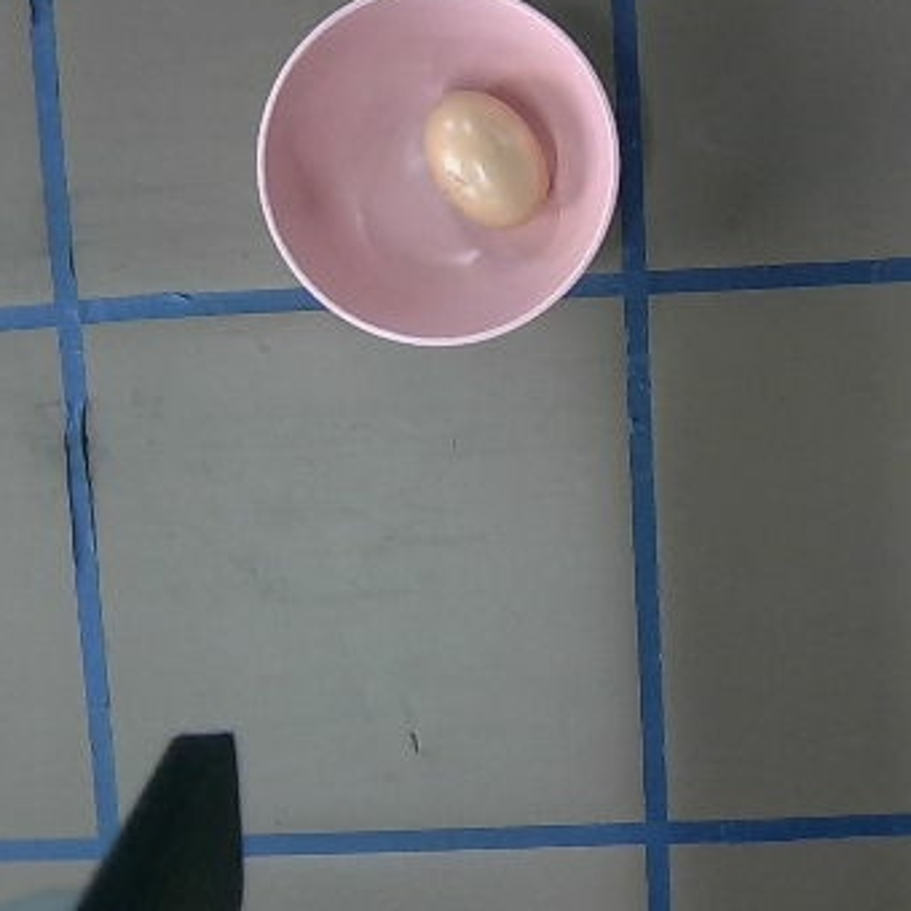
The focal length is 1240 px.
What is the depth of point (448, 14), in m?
0.468
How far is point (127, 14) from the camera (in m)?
0.515
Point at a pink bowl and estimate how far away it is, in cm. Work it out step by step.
Pixel: (365, 231)
Edge pixels: (258, 163), (617, 163)
Apparent size = 617 - 258 = 359 px
True size ≈ 13.5 cm
Depth = focal length × true size / apparent size = 1240 × 13.5 / 359 = 46.6 cm
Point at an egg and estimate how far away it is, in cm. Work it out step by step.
Pixel: (486, 156)
Edge pixels: (434, 107), (538, 211)
Apparent size = √((538 - 434)² + (211 - 107)²) = 147 px
True size ≈ 5.8 cm
Depth = focal length × true size / apparent size = 1240 × 5.8 / 147 = 48.9 cm
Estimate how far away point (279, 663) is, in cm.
53.8
